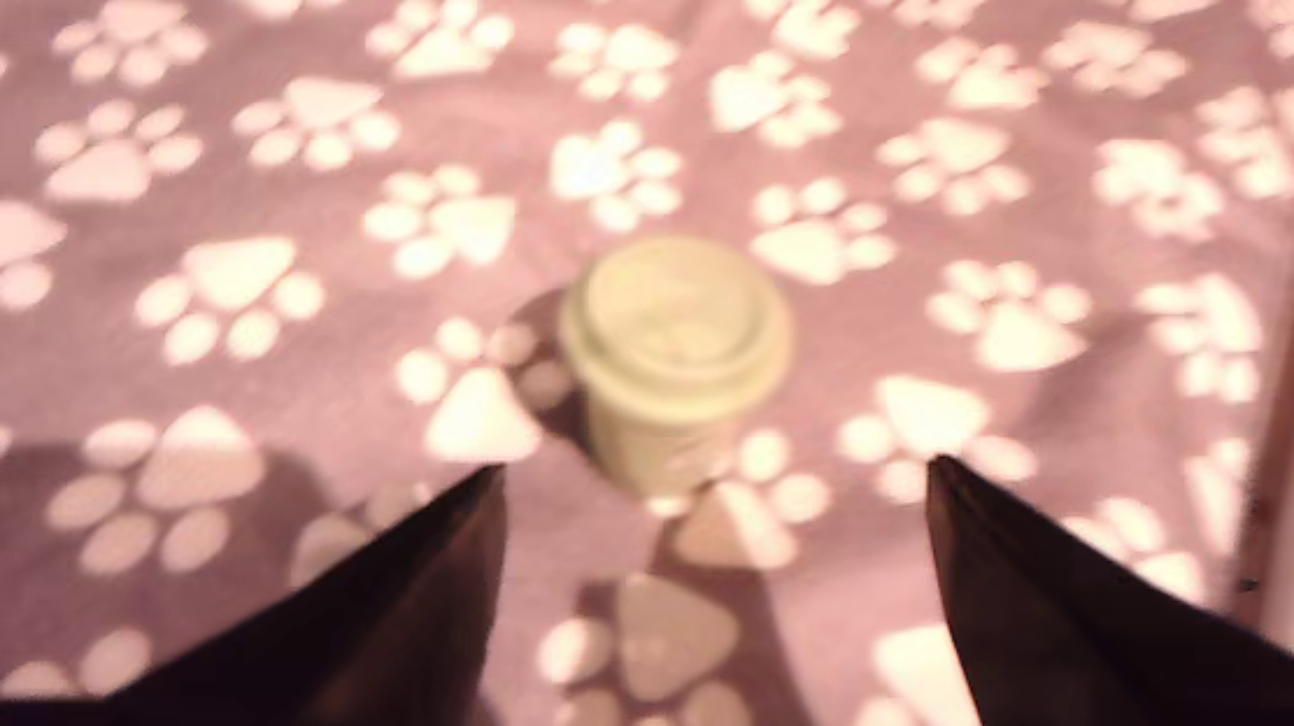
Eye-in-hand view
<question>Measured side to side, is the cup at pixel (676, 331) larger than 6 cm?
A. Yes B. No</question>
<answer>B</answer>
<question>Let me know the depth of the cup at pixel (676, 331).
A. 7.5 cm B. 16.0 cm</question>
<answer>B</answer>
